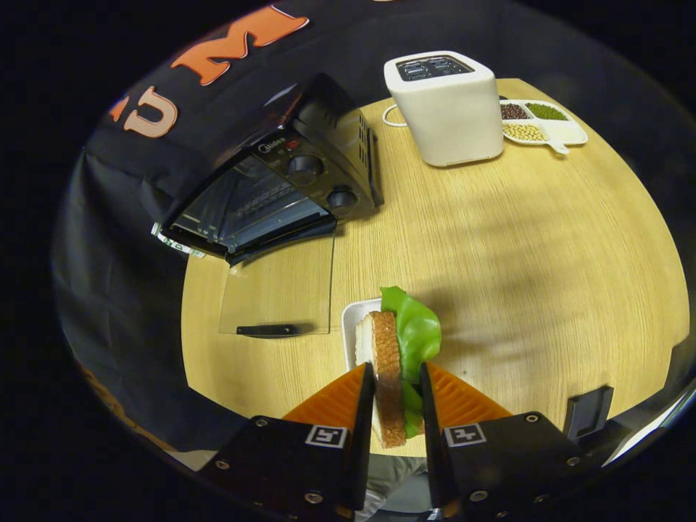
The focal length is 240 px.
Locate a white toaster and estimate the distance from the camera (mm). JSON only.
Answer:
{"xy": [446, 109], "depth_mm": 192}

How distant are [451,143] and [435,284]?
20.5 cm

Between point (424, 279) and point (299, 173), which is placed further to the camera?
point (424, 279)

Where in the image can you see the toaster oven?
(285, 188)

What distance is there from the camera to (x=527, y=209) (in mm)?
226

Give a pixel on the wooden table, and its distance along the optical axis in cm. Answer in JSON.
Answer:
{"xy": [539, 254], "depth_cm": 20.4}

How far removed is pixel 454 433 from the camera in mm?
54

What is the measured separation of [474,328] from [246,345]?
0.374 metres

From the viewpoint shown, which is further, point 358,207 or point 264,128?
point 358,207

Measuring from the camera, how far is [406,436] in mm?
100

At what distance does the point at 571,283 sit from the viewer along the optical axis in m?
0.172

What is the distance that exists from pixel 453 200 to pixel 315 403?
11.71 inches

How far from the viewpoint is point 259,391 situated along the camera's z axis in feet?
1.101

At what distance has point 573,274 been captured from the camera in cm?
17.3

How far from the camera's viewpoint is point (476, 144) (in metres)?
0.236

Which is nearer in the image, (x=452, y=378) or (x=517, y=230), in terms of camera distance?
(x=452, y=378)

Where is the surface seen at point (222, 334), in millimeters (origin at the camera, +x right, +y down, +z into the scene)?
(-274, 170, 431)

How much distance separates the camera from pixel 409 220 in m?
0.304

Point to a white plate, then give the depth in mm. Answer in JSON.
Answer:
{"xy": [350, 319], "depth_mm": 262}

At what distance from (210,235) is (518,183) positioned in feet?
1.689

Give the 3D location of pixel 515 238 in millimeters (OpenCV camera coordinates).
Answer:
(190, -32, 225)
